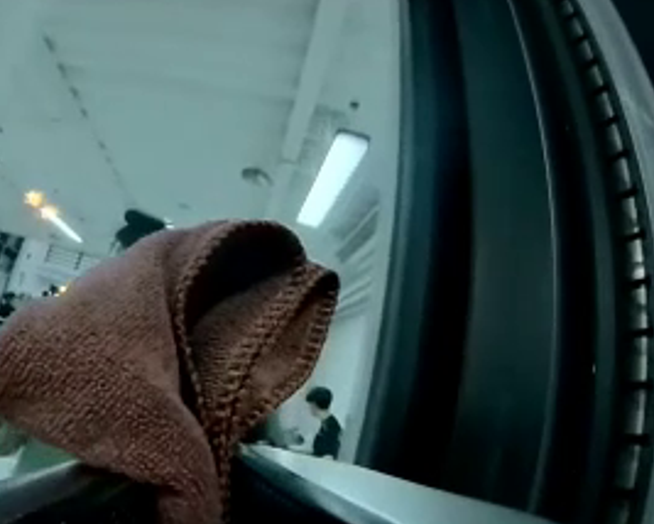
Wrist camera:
- At what distance from the camera does the point at column 111, row 285 appear? (Unit: centimeters) Format: JSON
- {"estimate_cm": 8.0}
- distance from camera to the point at column 116, row 473? (Unit: centimeters) Format: JSON
- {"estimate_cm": 6.2}
- Compared to the point at column 57, row 348, how much farther from the lens is the point at column 375, row 69? (Unit: centimeters) Format: JSON
- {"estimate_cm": 180.3}
- If you measured straight from the point at column 57, row 348 to the cloth located at column 157, row 348 with a ruler, what would you get? (Unit: centimeters) Format: JSON
- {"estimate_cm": 2.3}
- From this vantage point, how far off is the cloth located at column 157, row 348? (Unit: centimeters) Format: JSON
- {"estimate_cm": 7.7}
- Of the point at column 86, row 42 and the point at column 402, row 150, which has the smaller depth? Format: JSON
- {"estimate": "point at column 402, row 150"}
- What is the distance between the camera and the point at column 356, row 89? (Unit: centimeters) Format: JSON
- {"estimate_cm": 200.8}
